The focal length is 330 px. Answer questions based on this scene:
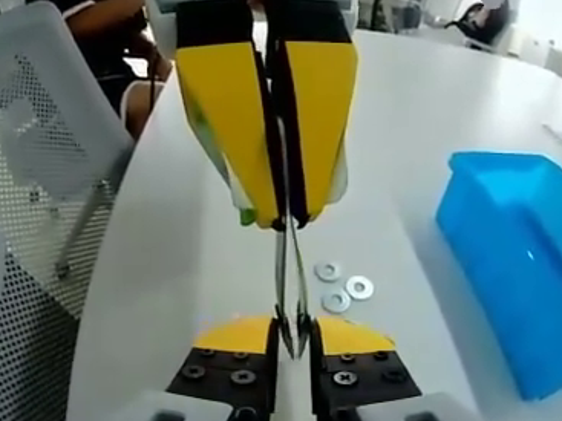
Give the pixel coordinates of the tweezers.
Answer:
(287,264)

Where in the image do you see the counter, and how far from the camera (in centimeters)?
(415, 104), 37.1 centimeters

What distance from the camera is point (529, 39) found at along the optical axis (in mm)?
2199

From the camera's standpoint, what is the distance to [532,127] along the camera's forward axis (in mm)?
371

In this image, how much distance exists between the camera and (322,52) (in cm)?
8.4

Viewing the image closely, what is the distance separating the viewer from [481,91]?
45.6cm

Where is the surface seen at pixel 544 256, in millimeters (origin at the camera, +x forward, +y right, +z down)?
(192, 205, 44)

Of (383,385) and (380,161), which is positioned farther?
(380,161)

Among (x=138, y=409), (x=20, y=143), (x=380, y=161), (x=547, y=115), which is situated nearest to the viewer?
(x=138, y=409)

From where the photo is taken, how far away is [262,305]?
0.167m

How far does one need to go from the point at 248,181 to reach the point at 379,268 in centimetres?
13.6

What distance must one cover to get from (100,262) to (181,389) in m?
0.139

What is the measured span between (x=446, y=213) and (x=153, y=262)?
19.4 centimetres

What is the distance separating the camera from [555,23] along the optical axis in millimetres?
2604

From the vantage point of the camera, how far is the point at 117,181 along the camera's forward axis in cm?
25.3

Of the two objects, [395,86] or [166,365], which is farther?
[395,86]

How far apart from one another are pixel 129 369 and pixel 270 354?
0.090m

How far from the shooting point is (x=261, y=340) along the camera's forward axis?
97 mm

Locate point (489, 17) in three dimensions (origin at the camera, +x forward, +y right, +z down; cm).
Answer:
(160.4, 144.8, -129.9)
